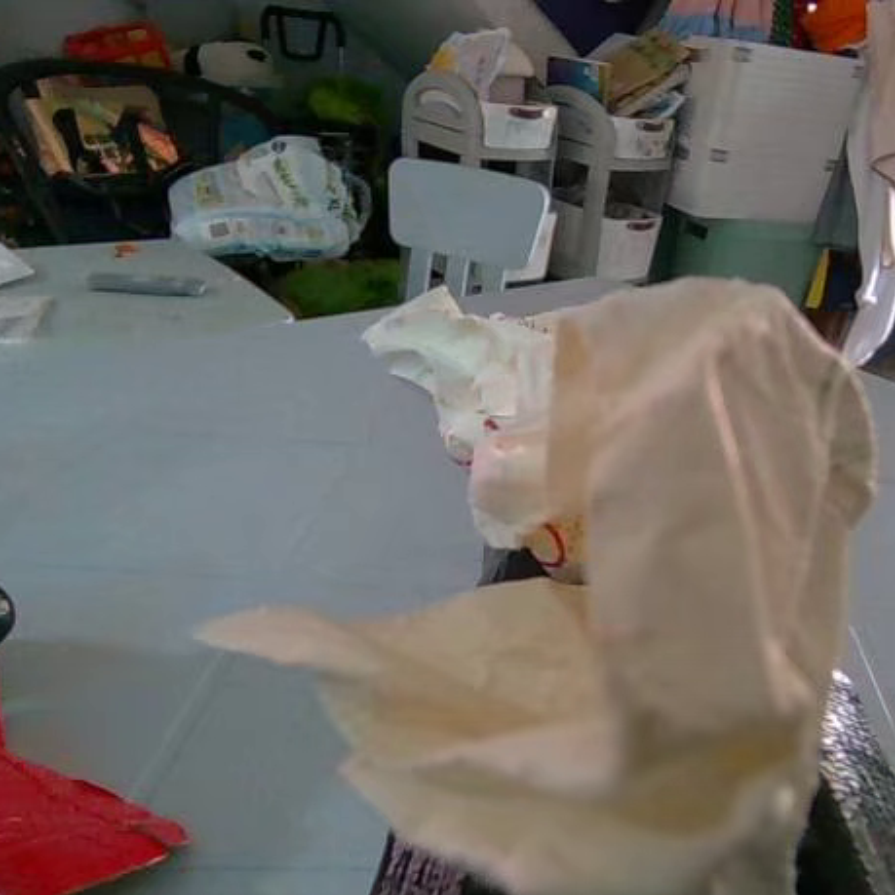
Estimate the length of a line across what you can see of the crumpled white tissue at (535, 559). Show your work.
Real size ≈ 5.2 cm
Edges: (474, 871), (585, 305)
Size in the image = √((585 − 474)² + (871 − 305)²) = 577 px
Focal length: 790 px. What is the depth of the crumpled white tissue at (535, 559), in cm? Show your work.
Depth = focal length × real size ÷ size in the image = 790 × 5.2 ÷ 577 = 7.1 cm
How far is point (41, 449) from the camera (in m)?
0.33
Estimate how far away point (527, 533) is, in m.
0.08
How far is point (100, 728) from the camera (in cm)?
21.0
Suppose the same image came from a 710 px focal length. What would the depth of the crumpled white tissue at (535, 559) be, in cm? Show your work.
Depth = focal length × real size ÷ size in the image = 710 × 5.2 ÷ 577 = 6.4 cm
